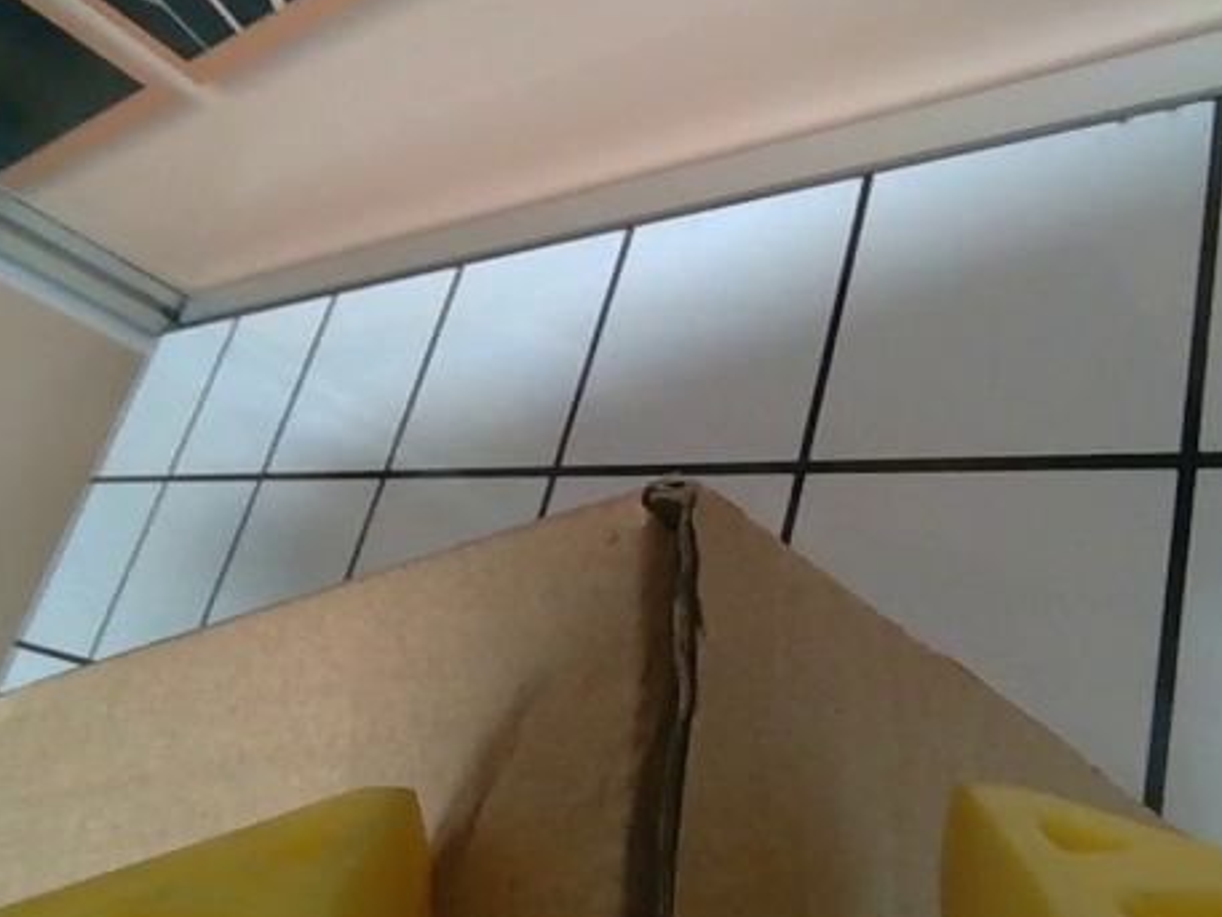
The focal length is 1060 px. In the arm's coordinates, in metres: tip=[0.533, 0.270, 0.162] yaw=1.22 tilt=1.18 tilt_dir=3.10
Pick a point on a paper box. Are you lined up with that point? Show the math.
Paper box: at (530, 712)
Where the gripper would land if lowered vertically: (685, 844)
Offset right in the picture ≈ -0.005 m
Offset up in the picture ≈ 0.009 m
Picture right, in the arm's axes = (cos(yaw), sin(yaw)) = (cos(1.22), sin(1.22)) = (0.344, 0.939)
Picture up, in the arm's axes = (-sin(yaw), cos(yaw)) = (-0.939, 0.344)
Move = offset right × picture right + offset up × picture up = -0.005 × (0.344, 0.939) + 0.009 × (-0.939, 0.344) = (-0.010, -0.002) m
New position = tip + move = (0.533, 0.270) + (-0.010, -0.002) = (0.523, 0.268) m
Distance to move = √((-0.010)² + (-0.002)²) = 0.010 m
Lined up (within 0.02 m)? 0.010 < 0.02, so yes
